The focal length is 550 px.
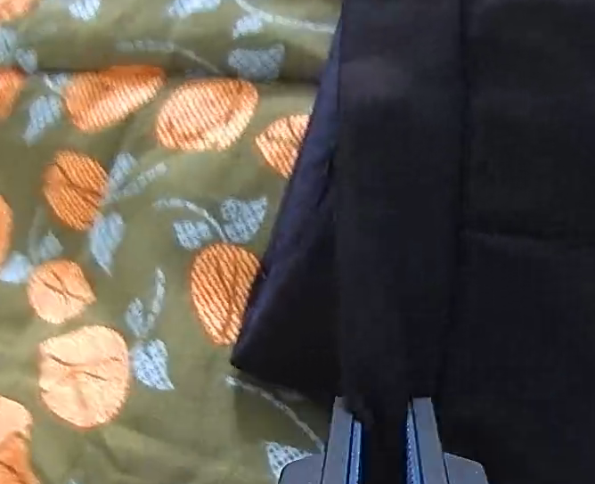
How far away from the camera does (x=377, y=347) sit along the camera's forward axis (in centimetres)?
12.9

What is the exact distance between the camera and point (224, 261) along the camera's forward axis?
16.3 cm

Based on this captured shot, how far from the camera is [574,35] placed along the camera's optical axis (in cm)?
14.7

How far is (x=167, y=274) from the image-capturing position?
168 millimetres

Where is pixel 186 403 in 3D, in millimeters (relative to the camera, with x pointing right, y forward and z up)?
(-33, 151, -46)

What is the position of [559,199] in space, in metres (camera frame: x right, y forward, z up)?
(0.071, 0.137, 0.012)

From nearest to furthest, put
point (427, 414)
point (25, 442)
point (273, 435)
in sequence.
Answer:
point (427, 414) → point (273, 435) → point (25, 442)

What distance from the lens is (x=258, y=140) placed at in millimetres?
178

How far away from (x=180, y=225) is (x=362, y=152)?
0.06 m

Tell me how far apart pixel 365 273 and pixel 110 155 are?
11.2 cm

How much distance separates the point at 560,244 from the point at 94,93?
0.584 ft

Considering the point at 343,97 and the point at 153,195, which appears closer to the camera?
the point at 343,97

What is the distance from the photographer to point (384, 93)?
14.7cm

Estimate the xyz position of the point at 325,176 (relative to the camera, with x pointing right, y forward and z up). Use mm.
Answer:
(8, 150, 18)

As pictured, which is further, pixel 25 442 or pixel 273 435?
pixel 25 442

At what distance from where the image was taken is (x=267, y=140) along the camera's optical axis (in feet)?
0.58

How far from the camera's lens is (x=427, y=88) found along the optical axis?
0.15 metres

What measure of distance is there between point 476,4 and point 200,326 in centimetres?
12.9

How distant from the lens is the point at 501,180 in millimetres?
141

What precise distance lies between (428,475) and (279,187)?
0.10 m

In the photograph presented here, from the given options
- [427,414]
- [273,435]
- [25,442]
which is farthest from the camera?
[25,442]

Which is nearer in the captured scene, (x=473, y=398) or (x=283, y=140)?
(x=473, y=398)

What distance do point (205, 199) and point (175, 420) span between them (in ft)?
0.22
